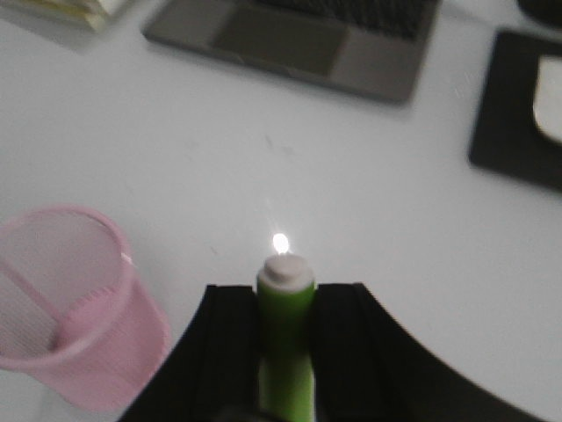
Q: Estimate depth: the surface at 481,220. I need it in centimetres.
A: Roughly 35.5 centimetres.
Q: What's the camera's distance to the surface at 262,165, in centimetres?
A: Maybe 39.6 centimetres.
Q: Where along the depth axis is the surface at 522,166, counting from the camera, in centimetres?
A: Roughly 38.1 centimetres.
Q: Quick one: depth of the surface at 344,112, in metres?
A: Approximately 0.432 metres.
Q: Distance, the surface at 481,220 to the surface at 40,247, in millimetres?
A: About 321 millimetres, straight-line.
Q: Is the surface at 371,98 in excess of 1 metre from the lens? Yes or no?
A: No.
